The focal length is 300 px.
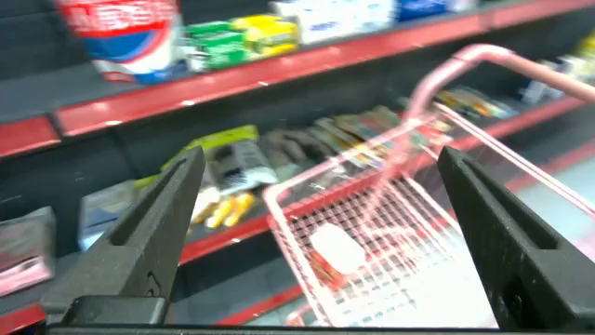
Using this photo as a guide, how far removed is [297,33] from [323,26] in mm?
57

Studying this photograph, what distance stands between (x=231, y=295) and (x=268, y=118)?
641 mm

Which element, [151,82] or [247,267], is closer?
[151,82]

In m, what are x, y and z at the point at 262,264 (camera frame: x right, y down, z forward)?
(-0.123, 0.372, 1.158)

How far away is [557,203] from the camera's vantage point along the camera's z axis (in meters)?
1.422

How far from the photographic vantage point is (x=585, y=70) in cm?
118.7

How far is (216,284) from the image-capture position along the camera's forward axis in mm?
1112

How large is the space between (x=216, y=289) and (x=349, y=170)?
2.142ft

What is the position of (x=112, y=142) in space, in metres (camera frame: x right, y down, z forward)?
(-0.483, -0.065, 0.799)

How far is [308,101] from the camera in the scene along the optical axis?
101.1cm

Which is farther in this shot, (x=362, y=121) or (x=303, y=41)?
(x=362, y=121)

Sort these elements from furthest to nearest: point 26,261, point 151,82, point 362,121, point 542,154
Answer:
1. point 542,154
2. point 362,121
3. point 26,261
4. point 151,82

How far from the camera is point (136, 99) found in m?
0.470

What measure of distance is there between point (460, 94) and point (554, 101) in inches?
13.89

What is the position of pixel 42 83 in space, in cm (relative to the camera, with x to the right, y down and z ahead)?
(-42.7, -14.2, 50.9)

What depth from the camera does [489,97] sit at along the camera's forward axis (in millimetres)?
1159

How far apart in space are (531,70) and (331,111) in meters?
0.604

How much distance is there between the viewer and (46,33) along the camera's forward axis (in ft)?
2.066

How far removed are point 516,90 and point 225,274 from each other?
1.344 metres

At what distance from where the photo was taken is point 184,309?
105.5cm

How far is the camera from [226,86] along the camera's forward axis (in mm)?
516

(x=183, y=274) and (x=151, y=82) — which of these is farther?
(x=183, y=274)

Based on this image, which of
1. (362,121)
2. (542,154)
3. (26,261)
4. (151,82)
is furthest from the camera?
(542,154)
